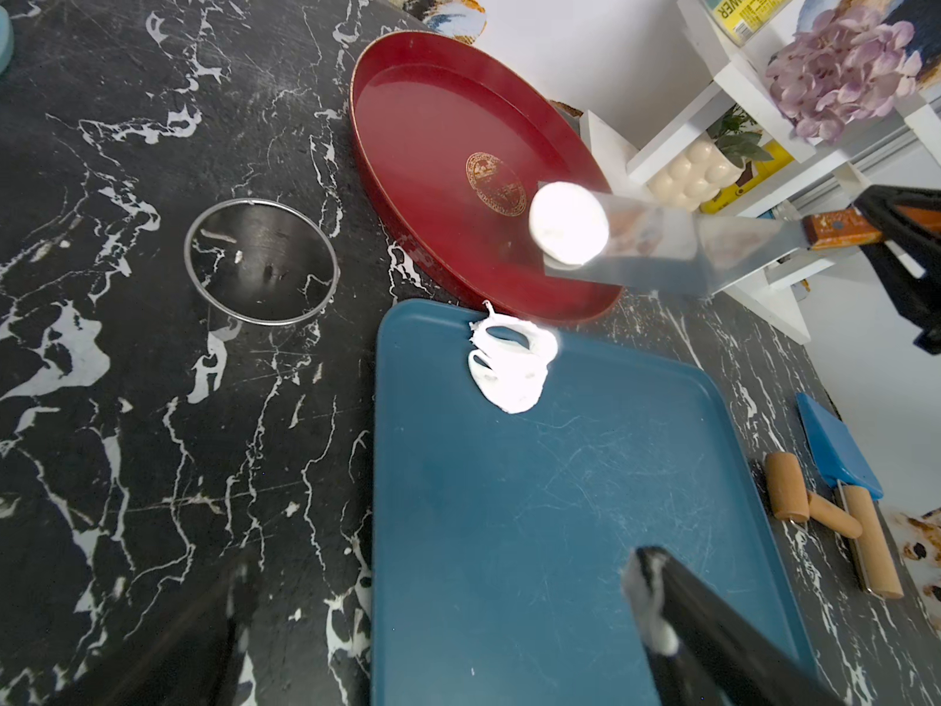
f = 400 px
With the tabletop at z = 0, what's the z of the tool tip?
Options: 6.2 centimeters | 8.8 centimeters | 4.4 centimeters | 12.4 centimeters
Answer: 12.4 centimeters
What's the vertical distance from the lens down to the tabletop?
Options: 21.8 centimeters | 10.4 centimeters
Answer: 21.8 centimeters
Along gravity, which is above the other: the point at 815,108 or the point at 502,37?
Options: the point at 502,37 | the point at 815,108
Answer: the point at 815,108
